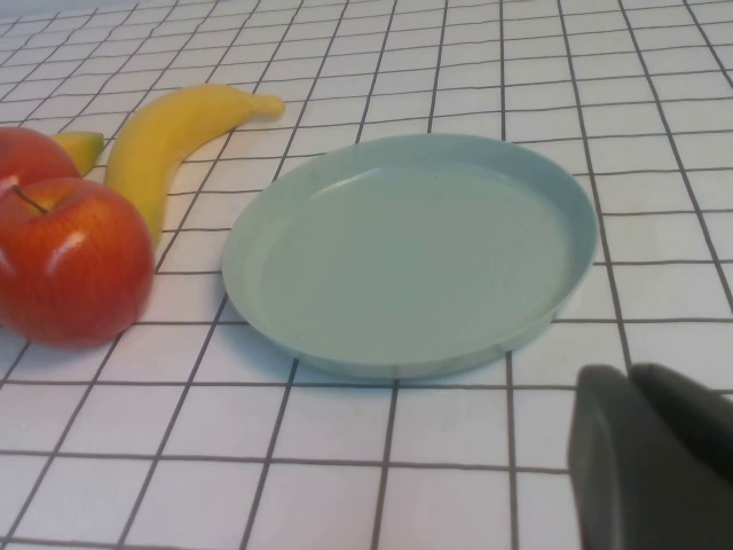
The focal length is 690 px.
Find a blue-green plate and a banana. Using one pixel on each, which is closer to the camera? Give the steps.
Blue-green plate: pixel (414, 252), depth ≈ 37.0 cm
Banana: pixel (172, 131), depth ≈ 45.0 cm
Compare the depths: 37.0 < 45.0
Closer: blue-green plate
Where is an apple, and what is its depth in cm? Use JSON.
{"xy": [72, 257], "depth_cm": 30.6}
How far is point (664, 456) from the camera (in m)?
0.086
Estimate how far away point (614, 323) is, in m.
0.315
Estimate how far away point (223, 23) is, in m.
0.698
